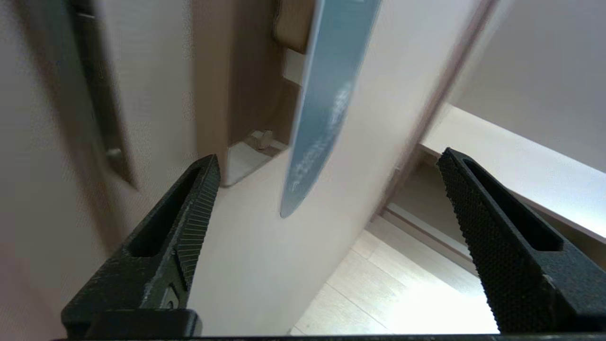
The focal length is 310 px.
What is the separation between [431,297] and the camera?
1.084 meters

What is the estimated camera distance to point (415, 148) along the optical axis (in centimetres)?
111.7

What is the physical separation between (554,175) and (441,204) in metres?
0.415

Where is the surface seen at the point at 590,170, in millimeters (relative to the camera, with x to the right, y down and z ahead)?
(1098, -13, 1180)

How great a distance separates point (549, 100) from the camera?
118.4 centimetres

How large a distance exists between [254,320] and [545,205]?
95.7cm

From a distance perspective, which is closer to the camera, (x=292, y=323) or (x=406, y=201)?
(x=292, y=323)

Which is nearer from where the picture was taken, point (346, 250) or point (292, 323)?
point (292, 323)

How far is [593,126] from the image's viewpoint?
1.141 m

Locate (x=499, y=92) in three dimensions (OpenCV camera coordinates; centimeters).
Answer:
(80.6, -33.7, 127.2)

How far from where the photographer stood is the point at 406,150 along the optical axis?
109.5 centimetres

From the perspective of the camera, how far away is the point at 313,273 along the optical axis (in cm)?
76.7

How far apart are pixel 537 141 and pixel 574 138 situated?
11.7 centimetres

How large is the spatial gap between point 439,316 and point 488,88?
0.935m

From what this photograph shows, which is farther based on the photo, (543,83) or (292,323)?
(543,83)

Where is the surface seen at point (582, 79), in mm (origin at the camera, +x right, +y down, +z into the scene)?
(1002, -339, 1108)

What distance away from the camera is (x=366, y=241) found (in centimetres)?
120.9

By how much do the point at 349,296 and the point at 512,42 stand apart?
1.135 meters

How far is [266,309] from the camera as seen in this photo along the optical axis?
1.848ft

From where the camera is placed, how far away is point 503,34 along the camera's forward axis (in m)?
1.187

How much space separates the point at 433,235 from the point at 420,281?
0.201 m
